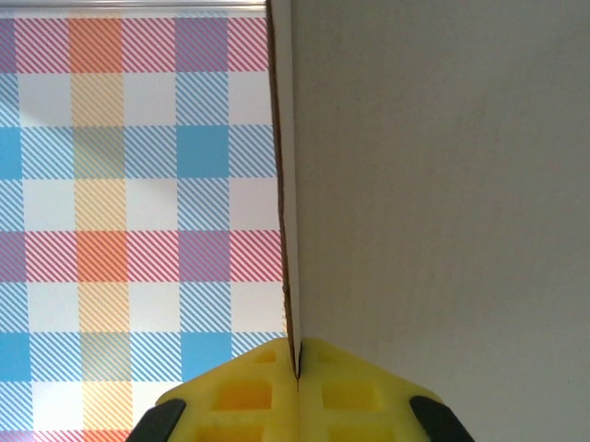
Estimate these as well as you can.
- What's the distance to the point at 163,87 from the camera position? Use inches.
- 23.4 in
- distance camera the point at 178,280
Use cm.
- 61.3 cm
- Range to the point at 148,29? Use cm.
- 58.8 cm
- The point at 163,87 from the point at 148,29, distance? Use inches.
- 3.8 in
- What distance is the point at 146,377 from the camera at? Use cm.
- 62.3 cm
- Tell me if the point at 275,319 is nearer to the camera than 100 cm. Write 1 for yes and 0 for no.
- 1
